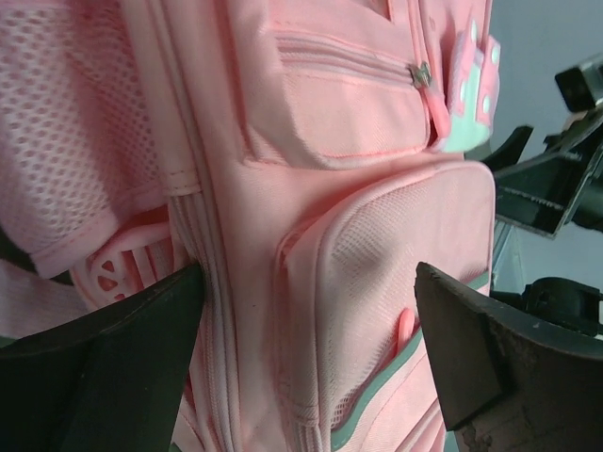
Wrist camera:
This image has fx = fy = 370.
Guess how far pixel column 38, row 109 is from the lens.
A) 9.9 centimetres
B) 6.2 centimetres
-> A)
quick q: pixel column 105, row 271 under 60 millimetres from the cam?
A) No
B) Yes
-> A)
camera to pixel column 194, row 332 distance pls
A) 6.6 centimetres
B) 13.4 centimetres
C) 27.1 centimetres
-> B)
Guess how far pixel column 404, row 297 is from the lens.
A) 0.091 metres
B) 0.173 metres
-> B)
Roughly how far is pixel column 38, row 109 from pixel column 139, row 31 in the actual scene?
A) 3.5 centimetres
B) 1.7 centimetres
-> A)
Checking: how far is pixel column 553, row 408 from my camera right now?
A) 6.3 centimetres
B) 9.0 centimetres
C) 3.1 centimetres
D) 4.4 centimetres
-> A)
